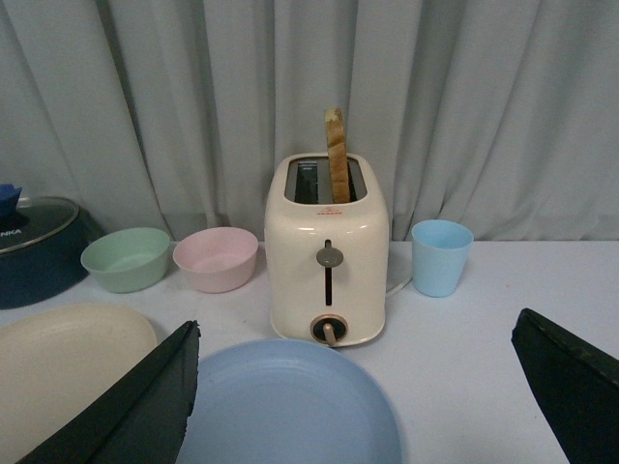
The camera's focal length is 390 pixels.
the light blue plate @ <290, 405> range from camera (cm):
37
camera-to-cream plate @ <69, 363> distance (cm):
42
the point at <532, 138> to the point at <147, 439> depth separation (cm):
45
